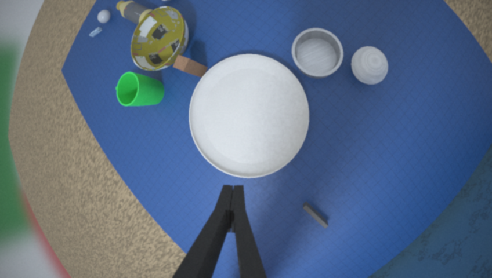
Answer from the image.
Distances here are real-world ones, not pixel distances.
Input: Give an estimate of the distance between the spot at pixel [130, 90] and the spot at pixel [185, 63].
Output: 6.8 inches
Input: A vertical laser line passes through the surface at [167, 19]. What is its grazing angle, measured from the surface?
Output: 30 degrees
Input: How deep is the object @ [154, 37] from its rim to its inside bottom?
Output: 2.5 inches
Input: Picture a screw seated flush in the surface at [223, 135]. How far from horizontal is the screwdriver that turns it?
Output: 90 degrees
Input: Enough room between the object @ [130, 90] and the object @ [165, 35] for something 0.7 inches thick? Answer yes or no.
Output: no
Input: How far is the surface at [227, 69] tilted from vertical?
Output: 66 degrees
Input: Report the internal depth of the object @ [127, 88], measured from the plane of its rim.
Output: 3.4 inches
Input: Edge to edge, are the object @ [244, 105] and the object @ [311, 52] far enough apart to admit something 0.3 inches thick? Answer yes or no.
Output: yes
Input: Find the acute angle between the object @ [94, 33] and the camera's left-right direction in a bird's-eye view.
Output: 10 degrees
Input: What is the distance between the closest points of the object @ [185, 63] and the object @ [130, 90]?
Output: 3.0 inches
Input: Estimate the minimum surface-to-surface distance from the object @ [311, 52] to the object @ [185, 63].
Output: 6.9 inches
